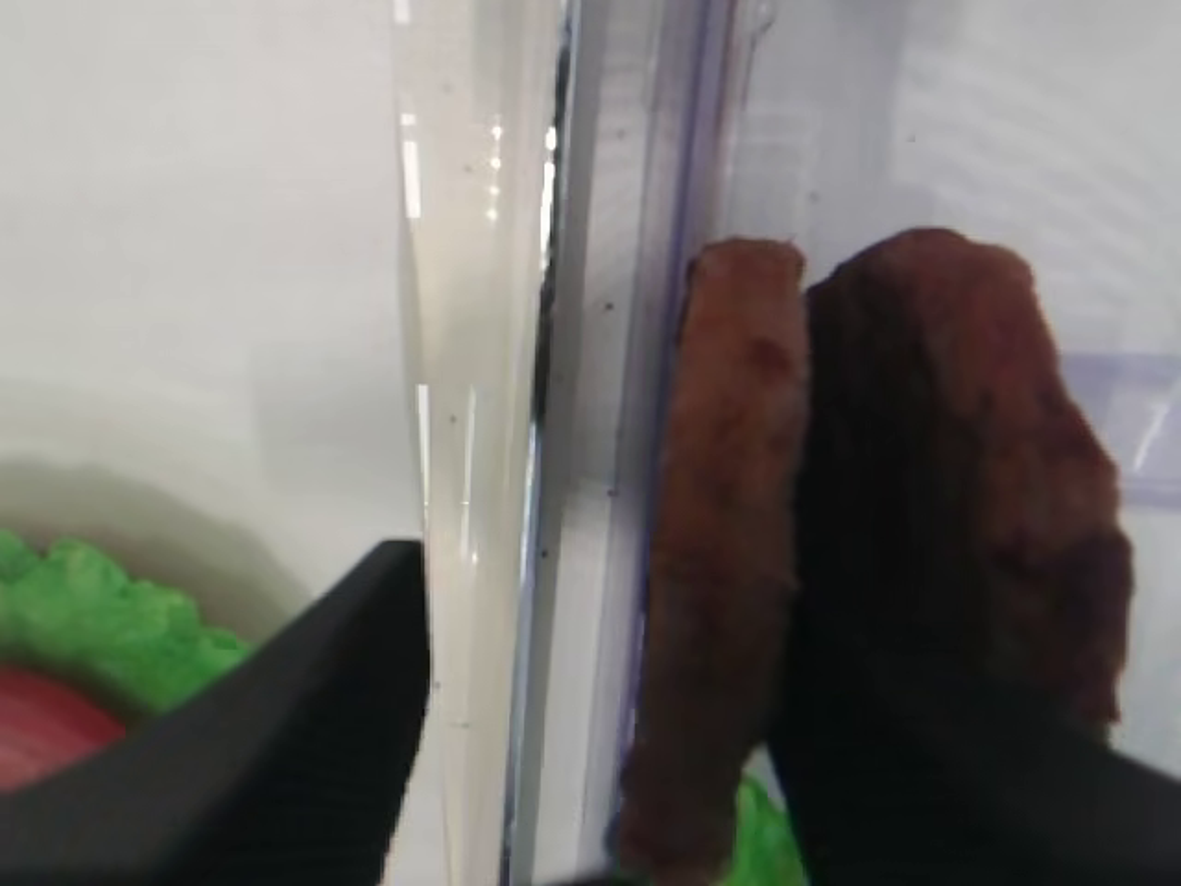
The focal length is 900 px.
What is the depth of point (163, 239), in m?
0.162
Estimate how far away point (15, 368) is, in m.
0.166
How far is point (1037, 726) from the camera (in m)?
0.075
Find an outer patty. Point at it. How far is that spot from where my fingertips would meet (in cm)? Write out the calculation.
Where the fingertips would meet: at (592, 599), depth: about 12.2 cm
Outer patty: at (724, 552), depth: about 9.6 cm
Ahead = object depth - fingertip depth = 9.6 - 12.2 = -2.6 cm
Right of the fingertips: about 1.4 cm
Down from the fingertips: about -1.0 cm
Distance = sqrt(ahead^2 + right^2 + down^2) = sqrt((-2.6)^2 + 1.4^2 + (-1.0)^2) = 3.1 cm
